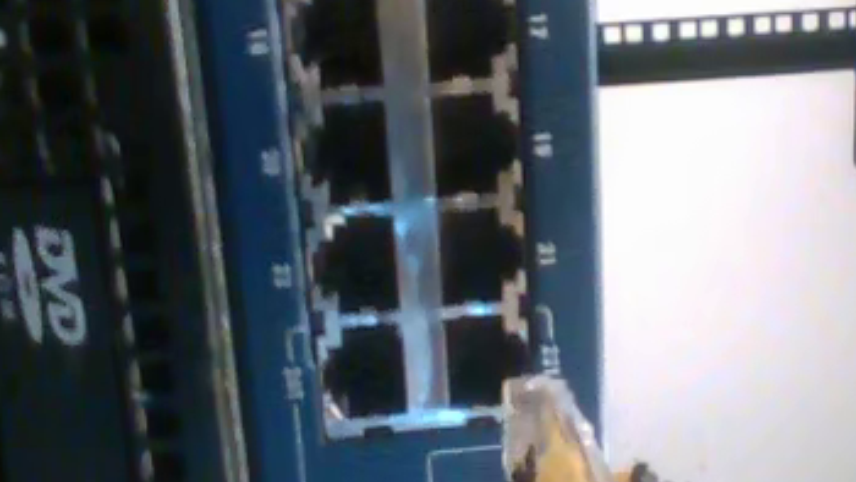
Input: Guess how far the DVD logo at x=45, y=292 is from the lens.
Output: Approx. 16.1 cm
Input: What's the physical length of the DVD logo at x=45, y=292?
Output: Approx. 1.3 cm
